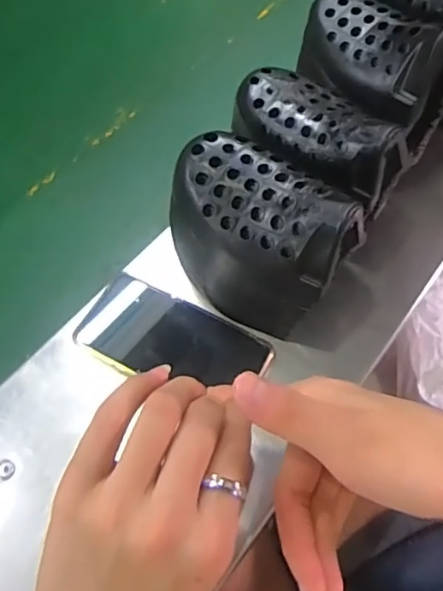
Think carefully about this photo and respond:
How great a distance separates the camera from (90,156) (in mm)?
626

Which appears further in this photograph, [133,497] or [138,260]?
[138,260]

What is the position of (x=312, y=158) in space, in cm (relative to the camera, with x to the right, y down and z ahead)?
(6.9, -10.3, 39.9)

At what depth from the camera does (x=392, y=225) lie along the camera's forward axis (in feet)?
1.802

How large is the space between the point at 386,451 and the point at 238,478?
0.062 metres

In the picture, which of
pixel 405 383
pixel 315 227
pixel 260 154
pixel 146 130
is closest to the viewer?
pixel 315 227

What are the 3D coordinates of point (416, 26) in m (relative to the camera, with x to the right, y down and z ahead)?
(0.162, -0.224, 0.414)

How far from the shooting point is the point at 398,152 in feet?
1.262

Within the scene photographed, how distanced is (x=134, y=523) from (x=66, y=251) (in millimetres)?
429

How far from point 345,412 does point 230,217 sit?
0.634 ft

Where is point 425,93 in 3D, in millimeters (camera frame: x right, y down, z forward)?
(173, -171, 428)

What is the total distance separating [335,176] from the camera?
39.1 centimetres

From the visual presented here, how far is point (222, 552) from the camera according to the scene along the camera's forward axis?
0.227m

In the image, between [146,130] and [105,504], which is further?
[146,130]

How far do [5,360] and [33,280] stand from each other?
0.079m

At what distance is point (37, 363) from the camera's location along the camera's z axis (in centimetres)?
49.4

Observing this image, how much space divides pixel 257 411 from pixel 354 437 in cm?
4.0

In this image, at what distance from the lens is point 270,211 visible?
37.4 centimetres

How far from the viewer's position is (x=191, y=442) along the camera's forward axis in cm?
23.4

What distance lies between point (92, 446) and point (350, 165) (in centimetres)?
25.6

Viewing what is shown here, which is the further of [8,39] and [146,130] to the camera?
[8,39]

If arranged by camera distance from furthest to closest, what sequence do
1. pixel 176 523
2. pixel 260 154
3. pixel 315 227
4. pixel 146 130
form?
1. pixel 146 130
2. pixel 260 154
3. pixel 315 227
4. pixel 176 523

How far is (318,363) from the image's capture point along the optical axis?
47.9 cm
